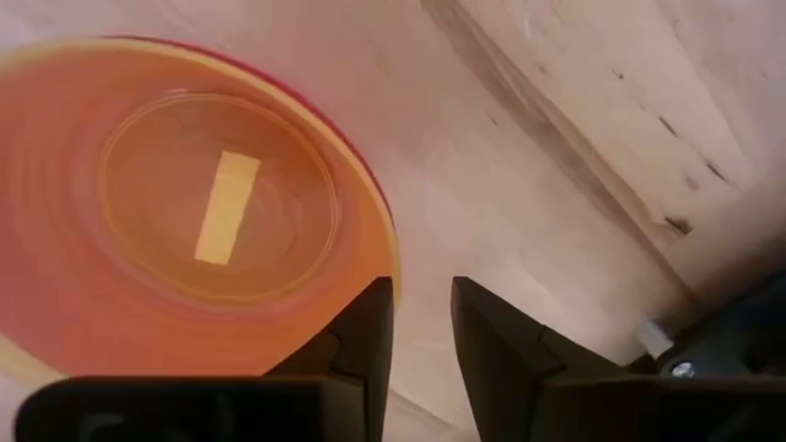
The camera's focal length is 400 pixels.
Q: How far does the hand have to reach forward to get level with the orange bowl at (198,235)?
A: 1.8 inches ahead.
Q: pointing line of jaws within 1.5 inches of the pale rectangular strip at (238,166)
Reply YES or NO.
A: NO.
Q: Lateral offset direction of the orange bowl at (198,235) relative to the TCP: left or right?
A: Left, judging by the image.
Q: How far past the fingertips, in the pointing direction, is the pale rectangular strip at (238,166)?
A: Something like 1.8 inches.
